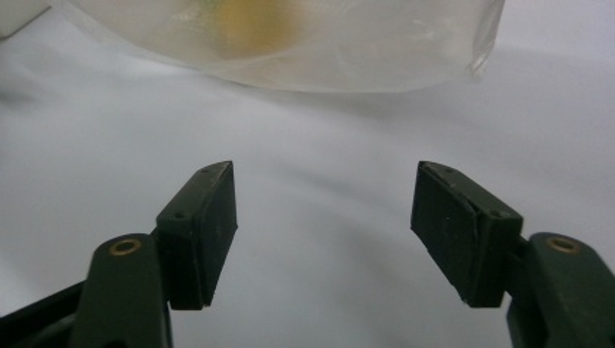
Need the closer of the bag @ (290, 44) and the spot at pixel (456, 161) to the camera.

The spot at pixel (456, 161) is closer to the camera.

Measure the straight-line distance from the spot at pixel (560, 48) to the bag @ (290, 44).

Looks like 164 millimetres.

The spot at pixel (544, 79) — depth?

Estimated at 172 millimetres.

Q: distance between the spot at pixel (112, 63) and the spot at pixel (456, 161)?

~267 millimetres

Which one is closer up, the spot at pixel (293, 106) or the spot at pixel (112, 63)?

The closer one is the spot at pixel (293, 106).

